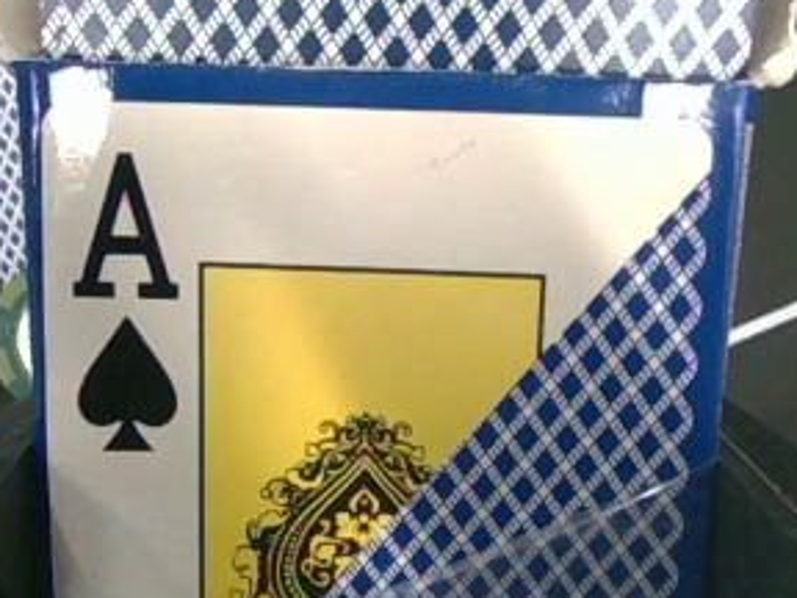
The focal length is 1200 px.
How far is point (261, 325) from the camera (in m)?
0.109
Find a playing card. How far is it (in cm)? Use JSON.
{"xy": [336, 239], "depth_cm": 10.7}
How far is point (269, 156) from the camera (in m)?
0.106
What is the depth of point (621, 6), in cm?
10.6
